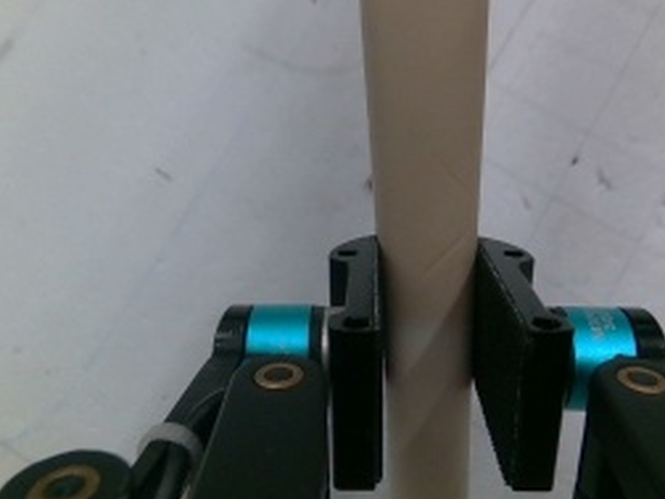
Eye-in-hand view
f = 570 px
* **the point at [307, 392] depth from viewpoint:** 6 cm
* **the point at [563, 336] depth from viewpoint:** 7 cm
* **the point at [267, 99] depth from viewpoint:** 16 cm
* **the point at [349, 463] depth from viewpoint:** 8 cm
